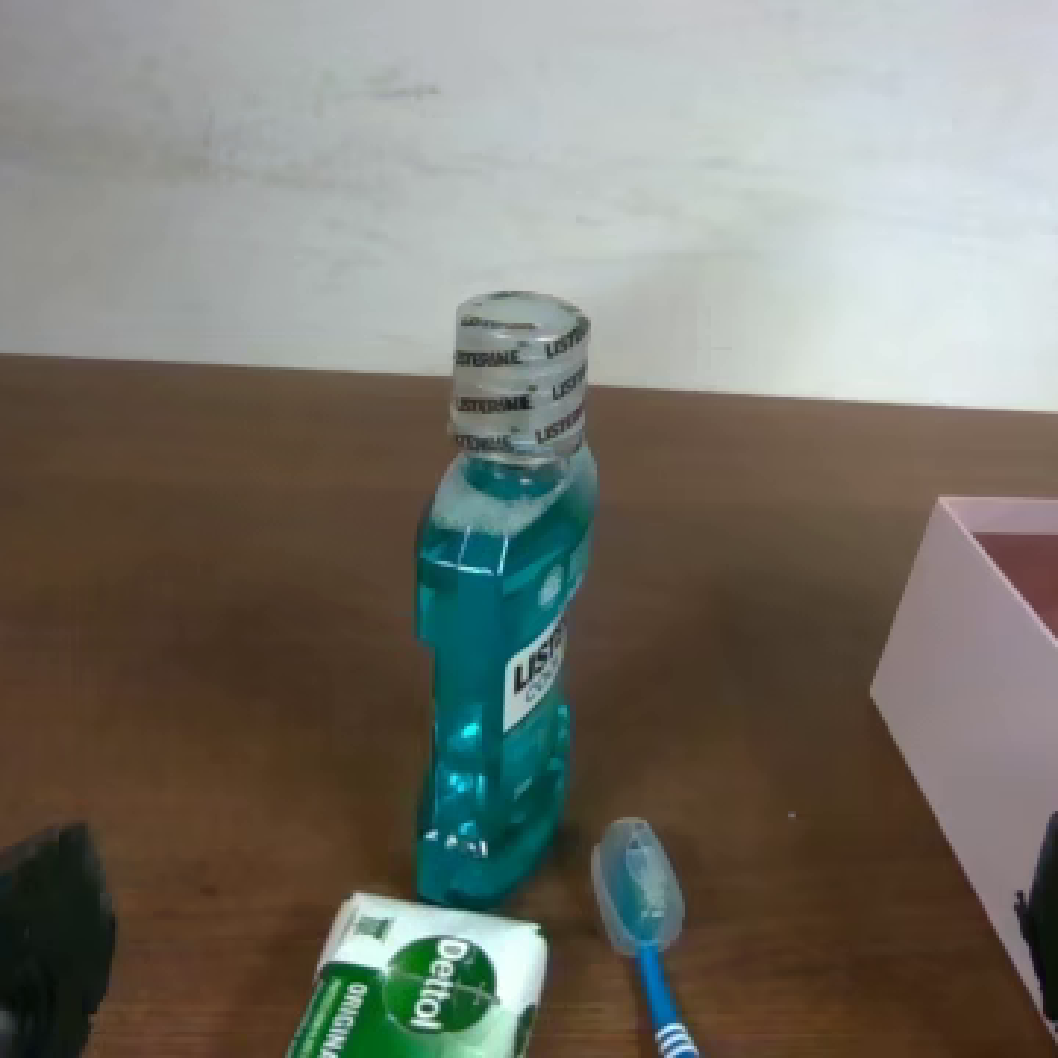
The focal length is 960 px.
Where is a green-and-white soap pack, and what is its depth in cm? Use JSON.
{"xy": [430, 980], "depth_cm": 22.9}
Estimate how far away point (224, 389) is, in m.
0.574
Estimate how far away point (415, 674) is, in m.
0.373
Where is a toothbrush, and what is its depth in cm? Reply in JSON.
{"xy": [630, 871], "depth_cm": 27.7}
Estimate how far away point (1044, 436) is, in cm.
63.3
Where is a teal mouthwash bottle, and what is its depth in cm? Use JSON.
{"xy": [512, 501], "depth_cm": 22.4}
